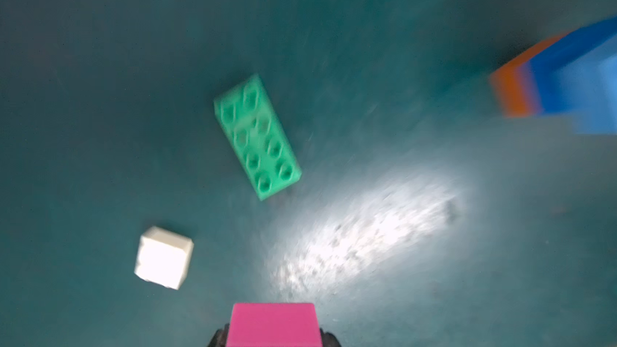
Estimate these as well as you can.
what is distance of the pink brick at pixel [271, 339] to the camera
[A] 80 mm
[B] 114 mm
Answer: [A]
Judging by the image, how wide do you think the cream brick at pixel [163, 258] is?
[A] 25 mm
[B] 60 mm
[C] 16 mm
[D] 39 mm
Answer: [D]
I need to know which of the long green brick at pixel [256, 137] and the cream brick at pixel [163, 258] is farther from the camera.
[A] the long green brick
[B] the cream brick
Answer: [B]
